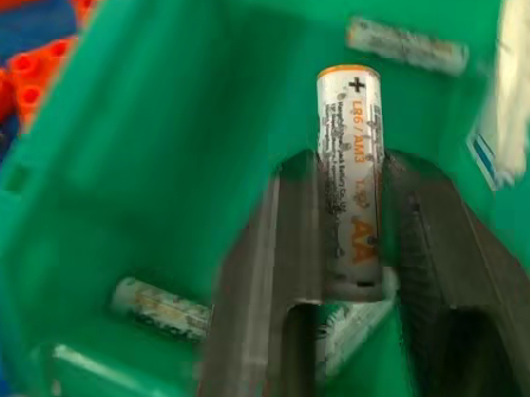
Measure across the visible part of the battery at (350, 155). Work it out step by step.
Physical span: about 4.9 cm
Endpoints: (349, 65), (354, 301)
Span in the image = sqrt((354 - 349)^2 + (301 - 65)^2) = 236 px
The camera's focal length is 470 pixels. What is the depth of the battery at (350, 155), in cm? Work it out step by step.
Depth = focal length * physical span / span in the image = 470 * 4.9 / 236 = 9.8 cm
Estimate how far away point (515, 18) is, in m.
0.129
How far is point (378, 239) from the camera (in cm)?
8.7
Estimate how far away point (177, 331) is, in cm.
15.1
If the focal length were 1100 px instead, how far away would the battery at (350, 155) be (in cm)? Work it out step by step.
Depth = focal length * physical span / span in the image = 1100 * 4.9 / 236 = 22.8 cm
